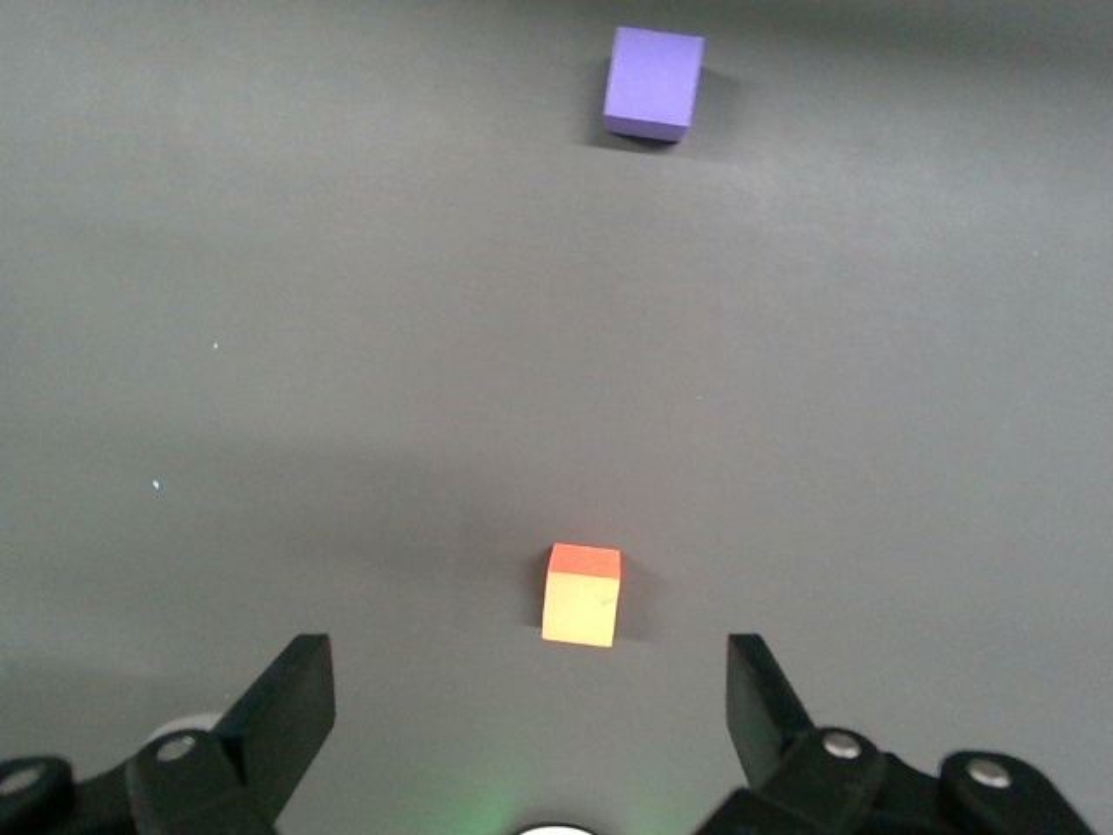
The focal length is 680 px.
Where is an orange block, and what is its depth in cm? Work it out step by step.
Location: (585, 574)
Endpoints: (576, 642), (587, 547)
Apparent span = √((587 - 576)² + (642 - 547)²) = 96 px
Real span ≈ 8.1 cm
Distance = focal length × real span / apparent span = 680 × 8.1 / 96 = 57.4 cm
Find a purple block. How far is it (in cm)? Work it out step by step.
Location: (654, 65)
Endpoints: (608, 77), (696, 90)
Apparent span = √((696 - 608)² + (90 - 77)²) = 89 px
Real span ≈ 6.3 cm
Distance = focal length × real span / apparent span = 680 × 6.3 / 89 = 48.1 cm
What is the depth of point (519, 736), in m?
0.66
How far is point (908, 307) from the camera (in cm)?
54.7
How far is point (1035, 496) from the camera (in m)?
0.57
